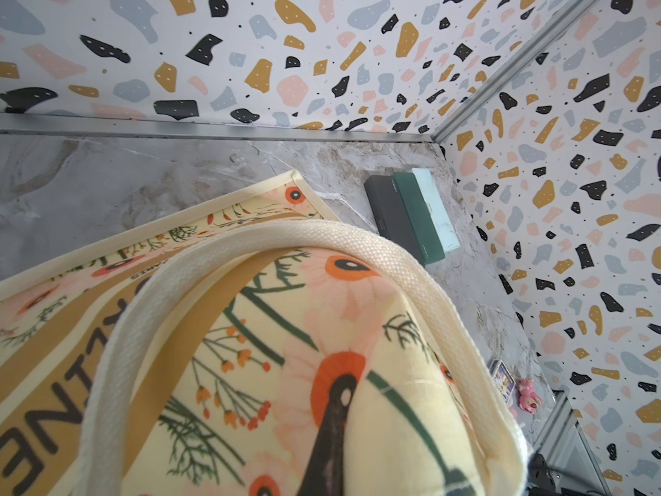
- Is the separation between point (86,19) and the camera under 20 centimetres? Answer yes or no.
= No.
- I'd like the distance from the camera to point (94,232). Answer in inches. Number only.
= 12.9
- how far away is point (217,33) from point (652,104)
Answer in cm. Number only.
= 77.1
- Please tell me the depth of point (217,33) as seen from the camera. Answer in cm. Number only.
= 35.1
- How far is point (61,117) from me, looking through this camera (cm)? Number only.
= 36.1
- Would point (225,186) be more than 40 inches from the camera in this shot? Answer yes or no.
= No.
